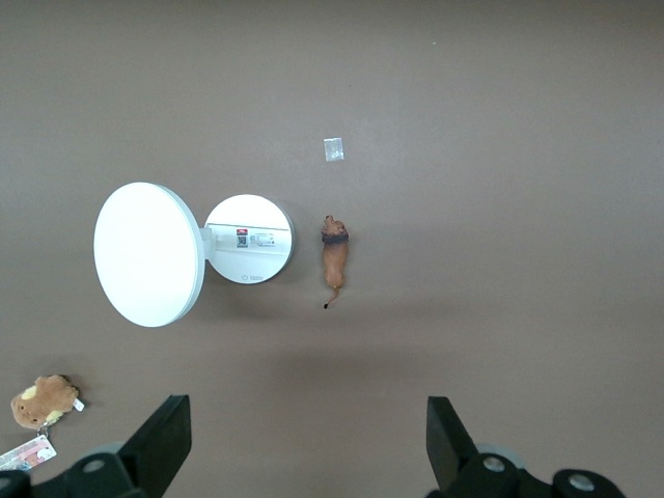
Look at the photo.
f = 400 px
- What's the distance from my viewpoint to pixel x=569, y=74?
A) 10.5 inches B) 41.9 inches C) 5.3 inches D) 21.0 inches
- D)
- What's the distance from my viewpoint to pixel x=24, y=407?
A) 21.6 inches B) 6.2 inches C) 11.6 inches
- A)
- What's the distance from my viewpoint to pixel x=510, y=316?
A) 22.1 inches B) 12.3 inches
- A)
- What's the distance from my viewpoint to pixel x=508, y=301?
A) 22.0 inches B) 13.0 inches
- A)
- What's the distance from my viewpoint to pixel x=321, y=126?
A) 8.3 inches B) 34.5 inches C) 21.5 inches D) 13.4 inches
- C)
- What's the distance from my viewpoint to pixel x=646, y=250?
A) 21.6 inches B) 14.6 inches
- A)
